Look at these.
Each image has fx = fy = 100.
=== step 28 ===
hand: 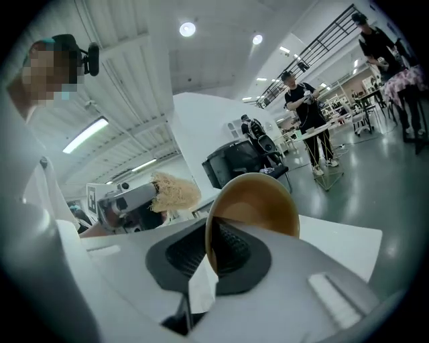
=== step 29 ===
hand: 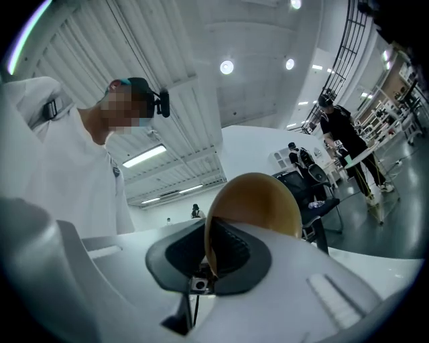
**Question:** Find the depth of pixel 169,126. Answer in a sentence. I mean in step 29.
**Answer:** Pixel 169,126 appears at a camera distance of 2.09m.

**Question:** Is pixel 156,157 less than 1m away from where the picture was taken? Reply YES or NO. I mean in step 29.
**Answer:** NO

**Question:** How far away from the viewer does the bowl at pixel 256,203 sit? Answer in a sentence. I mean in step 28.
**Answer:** Seen from the camera, the bowl at pixel 256,203 lies at a depth of 0.14m.

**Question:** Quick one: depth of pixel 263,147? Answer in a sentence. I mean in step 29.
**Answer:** The camera sees pixel 263,147 at a depth of 3.14m.

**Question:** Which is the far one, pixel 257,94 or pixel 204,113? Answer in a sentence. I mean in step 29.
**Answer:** As for pixel 257,94 and pixel 204,113, the farther away is pixel 257,94.

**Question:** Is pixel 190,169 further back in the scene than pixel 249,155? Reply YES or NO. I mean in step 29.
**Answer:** YES

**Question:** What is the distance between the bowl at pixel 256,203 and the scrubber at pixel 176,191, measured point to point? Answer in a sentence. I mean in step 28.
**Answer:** The actual distance between the bowl at pixel 256,203 and the scrubber at pixel 176,191 is close to 0.13m.

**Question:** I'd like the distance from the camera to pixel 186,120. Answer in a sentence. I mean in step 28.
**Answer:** The distance between the lens and pixel 186,120 is 2.85m.

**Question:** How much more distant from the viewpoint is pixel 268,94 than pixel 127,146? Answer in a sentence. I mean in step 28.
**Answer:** Compared with pixel 127,146, pixel 268,94 is farther from the lens by 2.11m.

